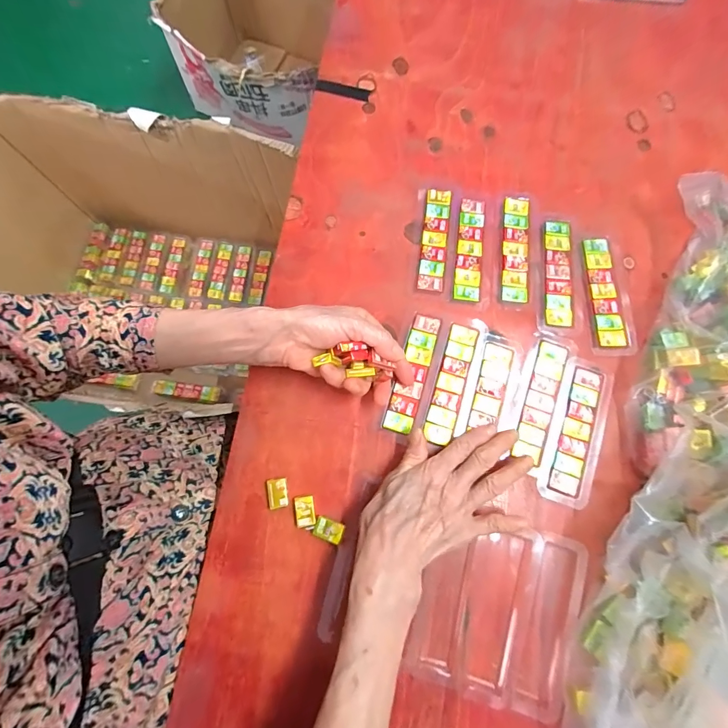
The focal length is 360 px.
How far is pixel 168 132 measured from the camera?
0.54m

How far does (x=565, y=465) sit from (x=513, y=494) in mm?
55

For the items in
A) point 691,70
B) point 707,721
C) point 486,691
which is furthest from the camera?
point 691,70

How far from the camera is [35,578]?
22.1 cm

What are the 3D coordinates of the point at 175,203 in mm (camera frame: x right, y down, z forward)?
(-358, -304, 692)

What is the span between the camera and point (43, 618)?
23.0 centimetres

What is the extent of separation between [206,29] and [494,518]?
1777mm

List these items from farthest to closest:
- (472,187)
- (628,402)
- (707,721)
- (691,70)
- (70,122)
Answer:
(70,122), (691,70), (472,187), (628,402), (707,721)

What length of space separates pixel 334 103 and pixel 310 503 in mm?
452

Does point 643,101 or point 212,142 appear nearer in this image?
point 643,101

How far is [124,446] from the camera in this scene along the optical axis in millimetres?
359

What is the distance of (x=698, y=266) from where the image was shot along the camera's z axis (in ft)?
1.25

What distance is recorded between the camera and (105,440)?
0.36 metres

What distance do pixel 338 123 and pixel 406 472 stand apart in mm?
404

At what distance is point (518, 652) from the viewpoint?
1.019 ft

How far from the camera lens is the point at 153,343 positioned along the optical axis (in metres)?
0.31

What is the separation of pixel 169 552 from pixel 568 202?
1.763 ft

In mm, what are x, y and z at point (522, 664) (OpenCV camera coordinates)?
(134, 255, 308)

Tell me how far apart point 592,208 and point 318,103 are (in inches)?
13.54

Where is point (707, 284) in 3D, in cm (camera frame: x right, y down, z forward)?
(34.6, -8.0, 36.6)

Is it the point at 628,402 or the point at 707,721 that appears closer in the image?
the point at 707,721

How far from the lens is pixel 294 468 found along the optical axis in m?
0.34

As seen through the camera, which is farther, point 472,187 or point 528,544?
point 472,187
